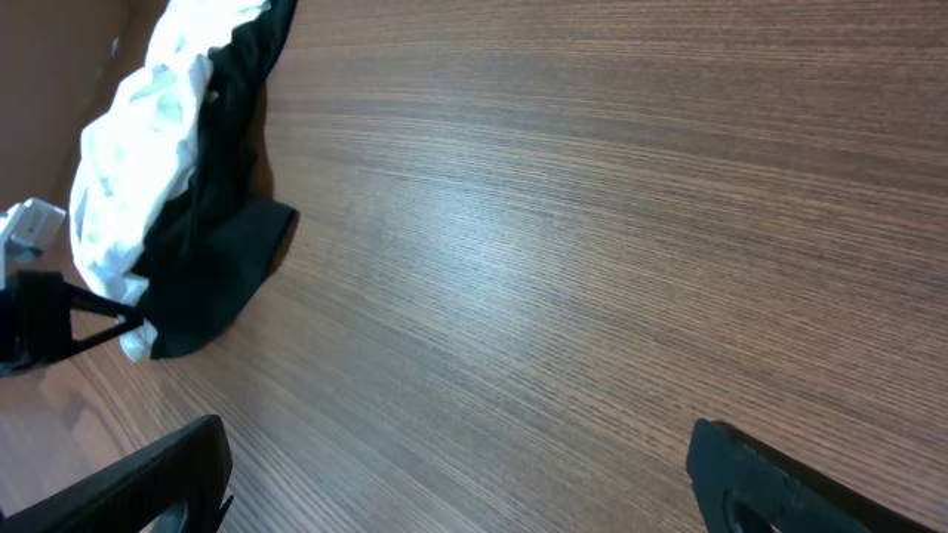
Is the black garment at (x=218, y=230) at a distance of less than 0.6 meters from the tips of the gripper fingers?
Yes

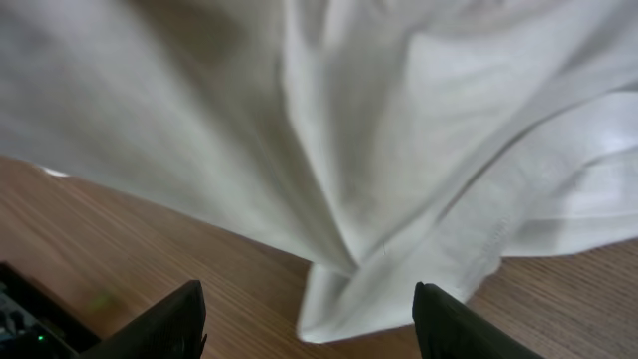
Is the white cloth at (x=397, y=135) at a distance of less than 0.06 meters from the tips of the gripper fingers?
No

